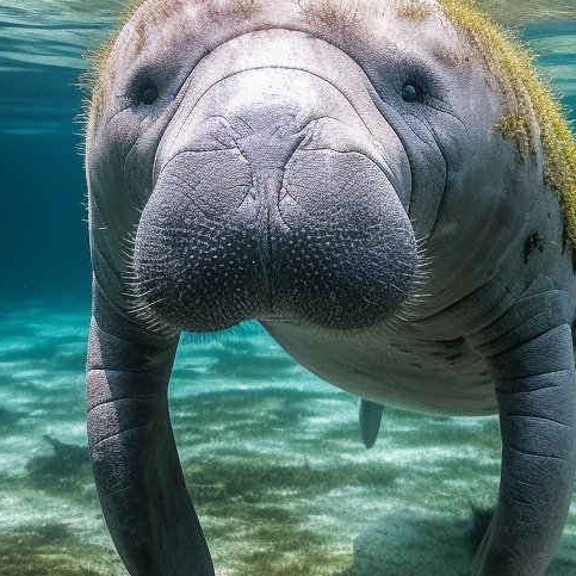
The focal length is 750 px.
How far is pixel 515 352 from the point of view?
273cm

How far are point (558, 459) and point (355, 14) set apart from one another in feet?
5.30

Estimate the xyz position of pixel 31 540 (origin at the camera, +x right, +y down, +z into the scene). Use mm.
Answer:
(-1745, 1698, 5528)

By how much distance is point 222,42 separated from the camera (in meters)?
2.11

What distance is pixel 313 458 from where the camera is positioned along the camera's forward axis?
7.49m

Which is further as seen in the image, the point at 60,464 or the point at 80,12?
the point at 80,12

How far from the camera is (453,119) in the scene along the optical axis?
2271 mm

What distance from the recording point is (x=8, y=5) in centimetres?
1179

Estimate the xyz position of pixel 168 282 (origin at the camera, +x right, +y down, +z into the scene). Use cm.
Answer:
(-28, -2, 183)

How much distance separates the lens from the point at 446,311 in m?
2.78

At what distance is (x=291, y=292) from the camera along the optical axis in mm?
1781

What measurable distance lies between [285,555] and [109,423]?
7.42 feet

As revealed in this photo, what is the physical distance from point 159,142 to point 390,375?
5.76ft

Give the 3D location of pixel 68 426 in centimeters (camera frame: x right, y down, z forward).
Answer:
(-272, 168, 987)

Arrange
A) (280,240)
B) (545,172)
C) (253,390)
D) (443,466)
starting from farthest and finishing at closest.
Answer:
1. (253,390)
2. (443,466)
3. (545,172)
4. (280,240)

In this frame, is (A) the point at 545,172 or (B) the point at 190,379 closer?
(A) the point at 545,172

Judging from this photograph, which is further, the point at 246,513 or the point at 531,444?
the point at 246,513

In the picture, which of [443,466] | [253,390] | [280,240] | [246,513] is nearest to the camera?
[280,240]

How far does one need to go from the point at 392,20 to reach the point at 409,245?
82 centimetres

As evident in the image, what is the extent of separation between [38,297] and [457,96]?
117 ft

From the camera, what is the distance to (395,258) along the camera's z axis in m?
1.84

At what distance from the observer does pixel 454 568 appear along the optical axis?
461cm

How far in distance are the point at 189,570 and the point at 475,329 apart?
1528 mm
